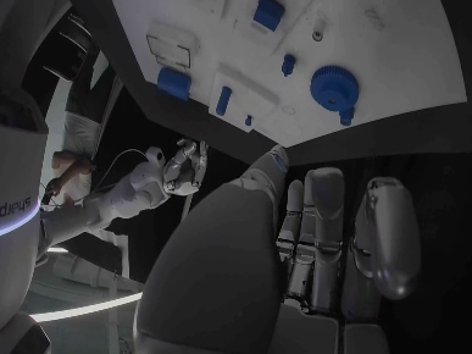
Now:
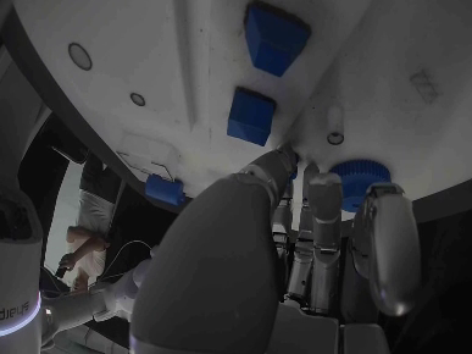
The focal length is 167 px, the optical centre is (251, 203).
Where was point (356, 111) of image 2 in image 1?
[332, 25]
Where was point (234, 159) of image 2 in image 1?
[245, 51]
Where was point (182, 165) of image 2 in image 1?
[198, 57]
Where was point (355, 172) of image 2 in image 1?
[331, 71]
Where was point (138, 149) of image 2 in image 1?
[166, 35]
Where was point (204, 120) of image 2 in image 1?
[231, 15]
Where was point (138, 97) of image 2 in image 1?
out of view
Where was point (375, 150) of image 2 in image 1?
[346, 58]
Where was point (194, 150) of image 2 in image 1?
[214, 41]
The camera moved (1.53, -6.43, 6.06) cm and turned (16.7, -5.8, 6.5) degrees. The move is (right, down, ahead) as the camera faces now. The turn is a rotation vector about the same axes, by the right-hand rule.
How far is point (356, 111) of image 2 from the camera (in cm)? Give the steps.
Match in image 1: (332, 25)
Lens distortion: too large to triangulate
Estimated depth ≈ 8.1 cm
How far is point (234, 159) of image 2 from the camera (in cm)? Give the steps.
Match in image 1: (245, 51)
Lens distortion: too large to triangulate
Estimated depth ≈ 16.6 cm
